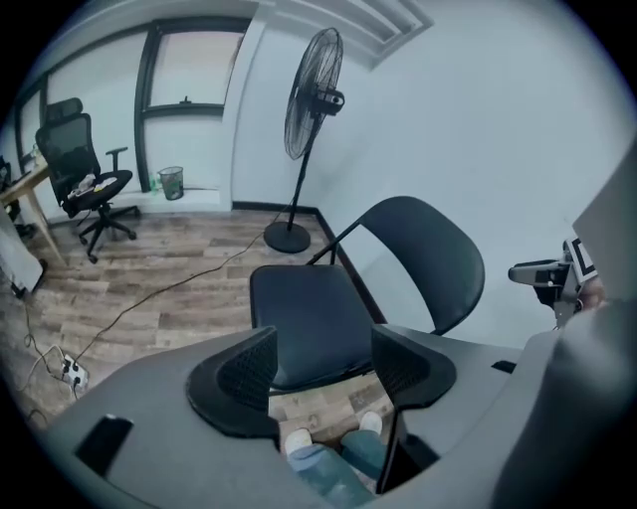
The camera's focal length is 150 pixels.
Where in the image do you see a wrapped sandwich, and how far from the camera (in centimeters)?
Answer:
Not in the image
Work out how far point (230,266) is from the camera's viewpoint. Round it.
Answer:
Around 89 centimeters
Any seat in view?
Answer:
Yes
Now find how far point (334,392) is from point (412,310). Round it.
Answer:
Around 57 centimeters
